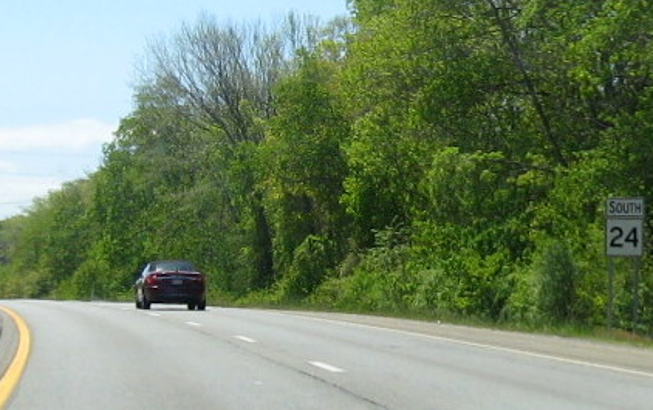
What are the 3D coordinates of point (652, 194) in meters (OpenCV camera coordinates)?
(8.05, -0.27, 33.92)

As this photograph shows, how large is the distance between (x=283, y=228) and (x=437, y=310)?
22.6 m

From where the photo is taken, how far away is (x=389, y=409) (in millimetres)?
13286

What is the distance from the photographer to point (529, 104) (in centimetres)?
4310

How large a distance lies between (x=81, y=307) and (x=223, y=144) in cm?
2086

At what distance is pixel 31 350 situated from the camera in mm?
23210

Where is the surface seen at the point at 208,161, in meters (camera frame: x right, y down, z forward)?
(-6.07, -2.22, 69.35)

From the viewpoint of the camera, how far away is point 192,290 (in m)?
44.7

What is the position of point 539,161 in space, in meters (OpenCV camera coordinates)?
(6.50, -1.33, 41.76)

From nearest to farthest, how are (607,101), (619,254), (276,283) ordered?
(619,254) → (607,101) → (276,283)

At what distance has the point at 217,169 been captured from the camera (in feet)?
224

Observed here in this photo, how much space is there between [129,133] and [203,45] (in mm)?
9776

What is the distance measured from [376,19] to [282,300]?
18660 mm

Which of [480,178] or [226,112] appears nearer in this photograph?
[480,178]

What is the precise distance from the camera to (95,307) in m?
49.5

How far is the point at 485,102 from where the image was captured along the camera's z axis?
142 ft

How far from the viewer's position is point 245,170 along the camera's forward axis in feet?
214

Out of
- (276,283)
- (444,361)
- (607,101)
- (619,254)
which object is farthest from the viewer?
(276,283)

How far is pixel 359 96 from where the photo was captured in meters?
45.5

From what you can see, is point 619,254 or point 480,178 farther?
point 480,178

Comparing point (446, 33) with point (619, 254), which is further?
point (446, 33)

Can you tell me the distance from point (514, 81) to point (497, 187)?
335 cm

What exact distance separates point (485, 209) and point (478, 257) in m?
1.60
